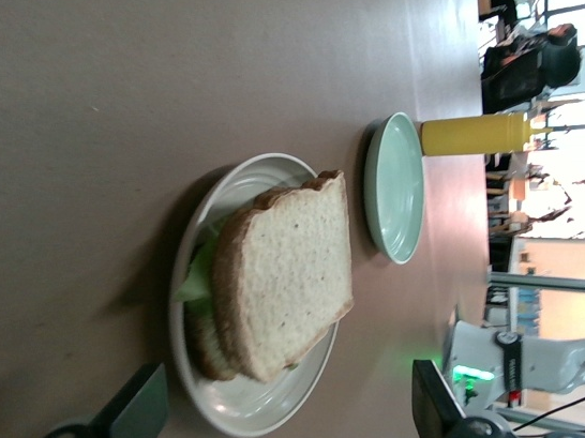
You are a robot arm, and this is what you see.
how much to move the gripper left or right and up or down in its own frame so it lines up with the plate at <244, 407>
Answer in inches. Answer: Left 1.6 in, down 3.3 in.
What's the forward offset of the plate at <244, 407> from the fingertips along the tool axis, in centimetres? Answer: About 11.6 cm.
